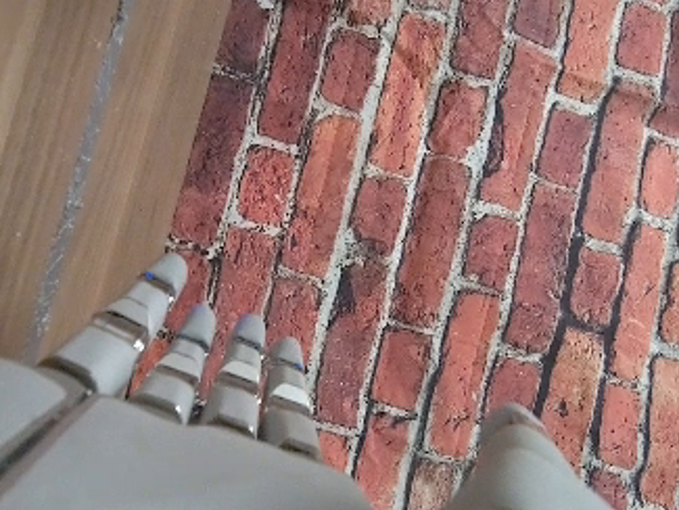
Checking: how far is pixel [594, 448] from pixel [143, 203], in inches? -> 22.3 in
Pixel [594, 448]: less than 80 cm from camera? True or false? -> True
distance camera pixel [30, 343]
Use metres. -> 0.228 m
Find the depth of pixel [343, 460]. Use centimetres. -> 52.2 cm
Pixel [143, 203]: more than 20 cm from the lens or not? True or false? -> True
